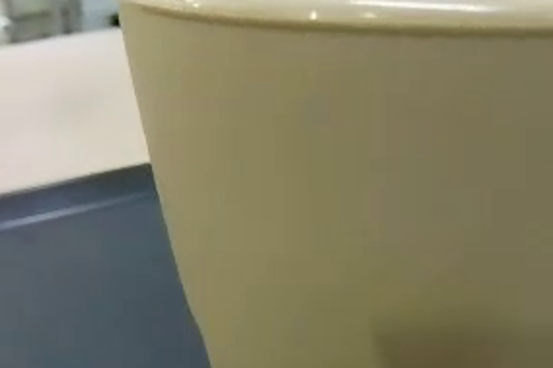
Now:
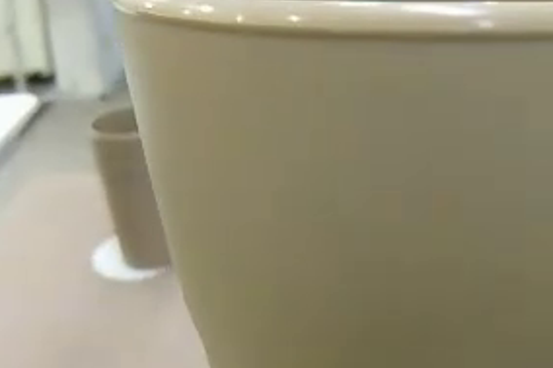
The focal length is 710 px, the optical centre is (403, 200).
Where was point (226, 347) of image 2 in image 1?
on the gripper
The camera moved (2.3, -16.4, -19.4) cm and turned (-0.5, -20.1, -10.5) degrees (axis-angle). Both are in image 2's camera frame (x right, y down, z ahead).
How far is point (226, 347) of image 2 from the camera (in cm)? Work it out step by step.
Match in image 1: it moves with the camera, so can't triangulate
Depth: about 7.9 cm
